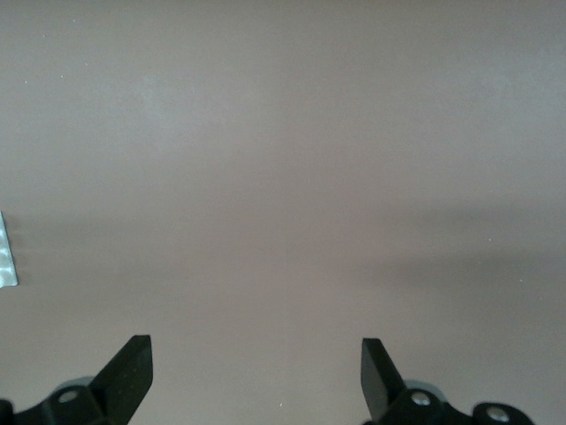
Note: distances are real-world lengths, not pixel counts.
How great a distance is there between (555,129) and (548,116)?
0.021m

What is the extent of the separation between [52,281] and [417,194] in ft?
1.983

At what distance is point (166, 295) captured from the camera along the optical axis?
1.900 ft

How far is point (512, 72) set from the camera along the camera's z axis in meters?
0.473

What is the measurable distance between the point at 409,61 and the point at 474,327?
0.404 meters

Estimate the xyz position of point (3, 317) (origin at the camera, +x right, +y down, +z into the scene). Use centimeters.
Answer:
(-48.8, 18.4, 61.6)

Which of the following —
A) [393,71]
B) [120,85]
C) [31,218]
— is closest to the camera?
[393,71]

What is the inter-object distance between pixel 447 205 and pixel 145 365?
18.77 inches

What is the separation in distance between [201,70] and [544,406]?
731 millimetres

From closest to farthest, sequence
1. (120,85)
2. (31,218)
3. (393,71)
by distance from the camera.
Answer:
(393,71), (120,85), (31,218)

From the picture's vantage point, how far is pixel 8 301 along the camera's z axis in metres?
0.609

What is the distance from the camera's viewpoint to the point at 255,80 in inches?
19.93

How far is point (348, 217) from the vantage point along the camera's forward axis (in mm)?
528

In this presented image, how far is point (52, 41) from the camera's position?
52.5 cm

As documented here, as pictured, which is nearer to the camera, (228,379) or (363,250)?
(363,250)

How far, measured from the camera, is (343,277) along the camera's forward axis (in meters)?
0.545

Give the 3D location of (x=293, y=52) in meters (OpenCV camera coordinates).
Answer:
(0.015, -0.222, 0.495)

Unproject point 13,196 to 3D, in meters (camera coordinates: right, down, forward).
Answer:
(-0.437, -0.025, 0.574)

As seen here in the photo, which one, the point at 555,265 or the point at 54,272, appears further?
the point at 54,272

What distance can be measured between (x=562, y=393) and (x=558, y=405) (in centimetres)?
2.1

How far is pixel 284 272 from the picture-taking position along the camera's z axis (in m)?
0.553

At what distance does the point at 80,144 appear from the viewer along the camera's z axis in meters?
0.548

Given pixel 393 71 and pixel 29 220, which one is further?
pixel 29 220
